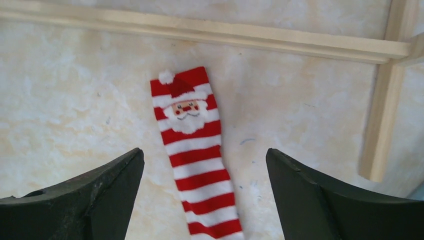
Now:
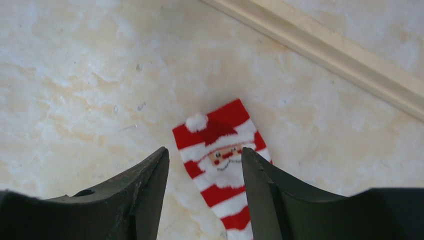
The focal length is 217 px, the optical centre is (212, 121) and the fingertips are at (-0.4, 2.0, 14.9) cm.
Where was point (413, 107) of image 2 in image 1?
[312, 50]
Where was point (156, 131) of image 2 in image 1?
[123, 135]
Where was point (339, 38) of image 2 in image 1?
[211, 24]
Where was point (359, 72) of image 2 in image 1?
[250, 39]
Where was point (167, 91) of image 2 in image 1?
[121, 104]
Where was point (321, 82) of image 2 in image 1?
[231, 57]
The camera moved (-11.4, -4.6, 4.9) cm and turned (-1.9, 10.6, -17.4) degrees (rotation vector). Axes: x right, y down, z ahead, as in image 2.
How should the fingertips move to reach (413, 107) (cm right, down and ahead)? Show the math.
Same point in image 1: (312, 50)
Lens distortion: small
With the camera's turn undone = (312, 50) rotated by (1.9, -10.6, 17.4) degrees = (284, 73)
Disparity in x = 284 − 413 = -129 px
Pixels from centre = 284 − 212 = 72 px
Depth = (focal length × move right − pixels from centre × move ahead) / disparity = (217 × (-11.4) − 72 × 4.9) / (-129) = (-2473.8 − 352.8) / (-129) = -2826.6 / (-129) = 21.9 cm
Right of the camera ≈ 20.7 cm
Down from the camera ≈ -1.4 cm
Offset = (right, down, depth) − fingertips = (20.7, -1.4, 21.9) − (-0.4, 2.0, 14.9) = (21.1, -3.4, 7.0) cm
Between the fingers? no
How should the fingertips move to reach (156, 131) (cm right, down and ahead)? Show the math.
Same point in image 1: (123, 135)
Lens distortion: small
With the camera's turn undone = (123, 135) rotated by (1.9, -10.6, 17.4) degrees = (73, 92)
Disparity in x = 73 − 156 = -83 px
Pixels from centre = 73 − 212 = -139 px
Depth = (focal length × move right − pixels from centre × move ahead) / disparity = (217 × (-11.4) − (-139) × 4.9) / (-83) = (-2473.8 − (-681.1)) / (-83) = -1792.7 / (-83) = 21.6 cm
Right of the camera = (x − centre x) × depth / focal length = (156 − 212) × 21.6 / 217 = -5.6 cm
Down from the camera = (y − centre y) × depth / focal length = (131 − 121) × 21.6 / 217 = 1.0 cm
Offset = (right, down, depth) − fingertips = (-5.6, 1.0, 21.6) − (-0.4, 2.0, 14.9) = (-5.2, -1.0, 6.7) cm
Between the fingers? no
